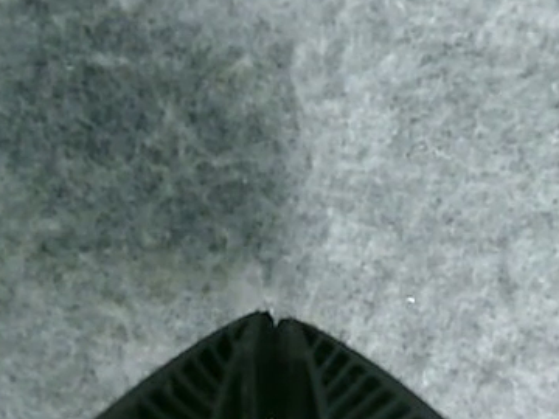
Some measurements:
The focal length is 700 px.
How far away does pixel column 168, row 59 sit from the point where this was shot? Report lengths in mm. Approximately 150 millimeters.
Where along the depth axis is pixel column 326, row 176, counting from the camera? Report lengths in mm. That's 146 millimeters.
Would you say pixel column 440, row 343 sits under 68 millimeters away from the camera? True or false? false
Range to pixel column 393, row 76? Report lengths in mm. The camera is 143 millimeters from pixel column 393, row 76.
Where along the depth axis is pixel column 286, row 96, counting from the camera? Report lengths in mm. The depth is 146 millimeters.
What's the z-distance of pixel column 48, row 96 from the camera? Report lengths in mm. The camera is 155 millimeters from pixel column 48, row 96.
